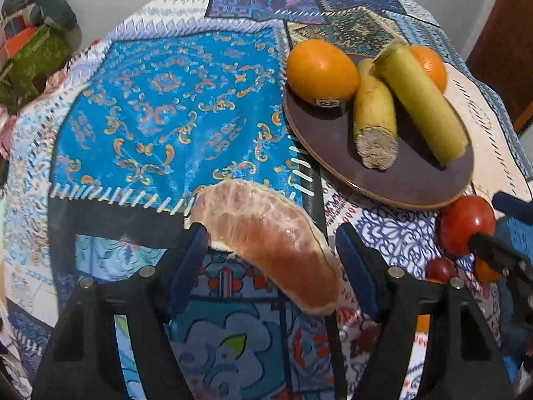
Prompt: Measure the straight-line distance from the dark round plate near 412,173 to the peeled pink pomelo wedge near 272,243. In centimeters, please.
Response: ~12.6 cm

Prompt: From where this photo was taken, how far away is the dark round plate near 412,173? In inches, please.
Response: ~6.3 in

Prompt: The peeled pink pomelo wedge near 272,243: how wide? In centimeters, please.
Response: ~4.3 cm

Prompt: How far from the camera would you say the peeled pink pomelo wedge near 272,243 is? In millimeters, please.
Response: ~121 mm

